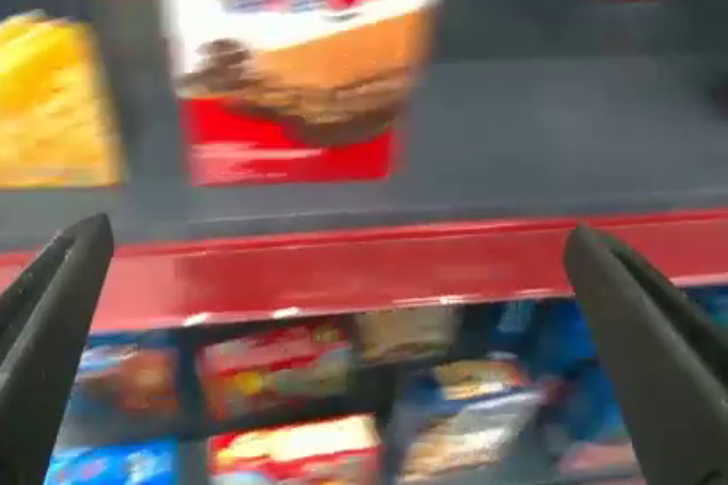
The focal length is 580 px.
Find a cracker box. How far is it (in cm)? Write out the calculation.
Location: (300, 18)
Edge pixels: (173, 64), (418, 64)
Size in pixels = 418 - 173 = 245 px
Actual size ≈ 10.4 cm
Distance from the camera = focal length * actual size / size in pixels = 580 * 10.4 / 245 = 24.6 cm
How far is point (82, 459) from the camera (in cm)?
51.2
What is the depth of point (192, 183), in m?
0.29
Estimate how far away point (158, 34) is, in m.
0.38
